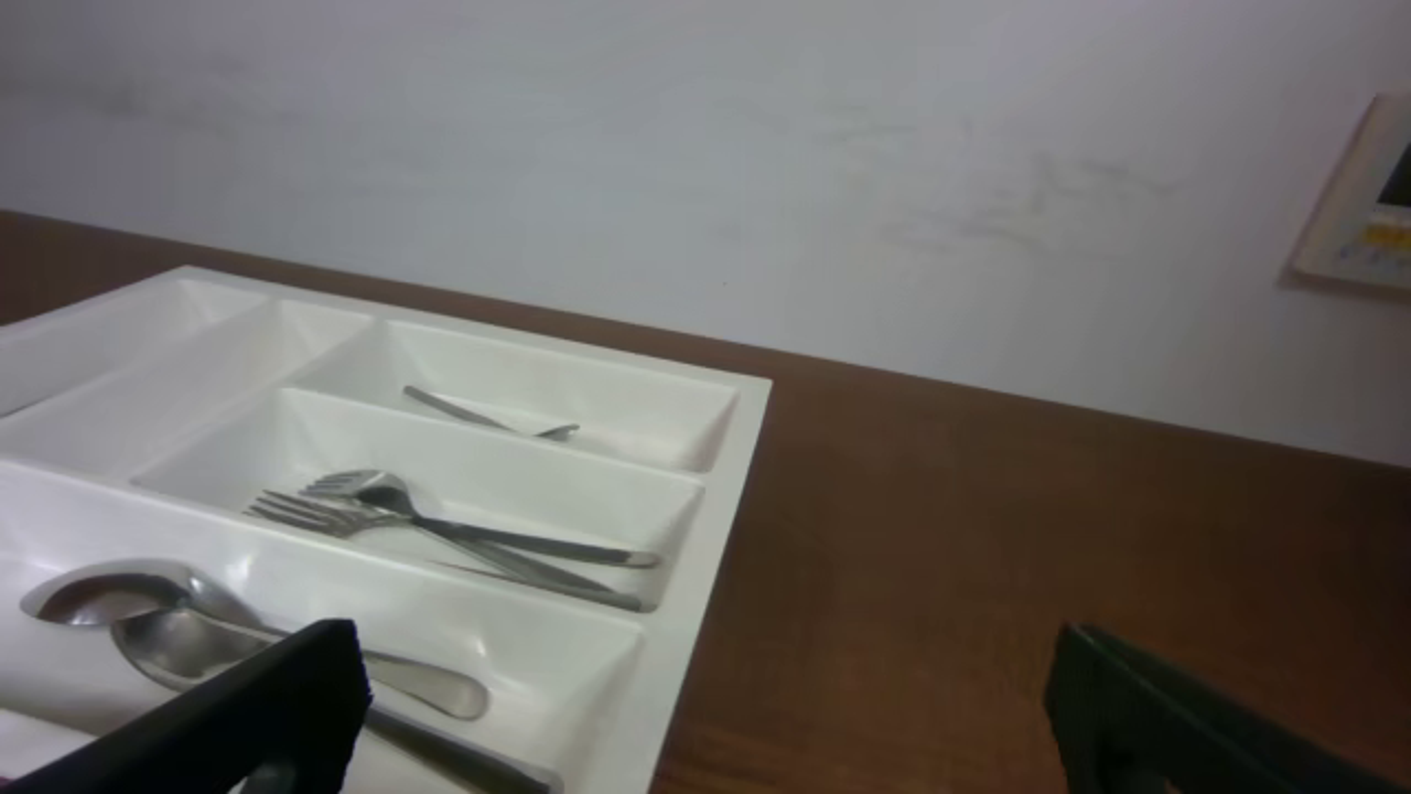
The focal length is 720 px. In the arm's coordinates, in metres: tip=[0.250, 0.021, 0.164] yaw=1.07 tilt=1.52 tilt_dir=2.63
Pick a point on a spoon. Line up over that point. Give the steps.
Spoon: at (104, 594)
Going straight down, the gripper lands: below the picture
Offset right in the picture: about -0.223 m
Offset up in the picture: about 0.146 m
Picture right, in the arm's axes = (cos(yaw), sin(yaw)) = (cos(1.07), sin(1.07)) = (0.480, 0.877)
Picture up, in the arm's axes = (-sin(yaw), cos(yaw)) = (-0.877, 0.480)
Move = offset right * picture right + offset up * picture up = -0.223 * (0.480, 0.877) + 0.146 * (-0.877, 0.480) = (-0.235, -0.125) m
Target = tip + move = (0.250, 0.021) + (-0.235, -0.125) = (0.015, -0.104) m
Length of the move = sqrt((-0.235)^2 + (-0.125)^2) = 0.266 m
Lined up already (within 0.02 m)? 0.266 >= 0.02, so no
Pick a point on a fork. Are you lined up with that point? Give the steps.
Fork: at (305, 510)
Going straight down, the gripper lands: below the picture
Offset right in the picture: about -0.187 m
Offset up in the picture: about 0.232 m
Picture right, in the arm's axes = (cos(yaw), sin(yaw)) = (cos(1.07), sin(1.07)) = (0.480, 0.877)
Picture up, in the arm's axes = (-sin(yaw), cos(yaw)) = (-0.877, 0.480)
Move = offset right * picture right + offset up * picture up = -0.187 * (0.480, 0.877) + 0.232 * (-0.877, 0.480) = (-0.293, -0.053) m
Target = tip + move = (0.250, 0.021) + (-0.293, -0.053) = (-0.043, -0.032) m
Length of the move = sqrt((-0.293)^2 + (-0.053)^2) = 0.298 m
Lined up (within 0.02 m)? 0.298 >= 0.02, so no
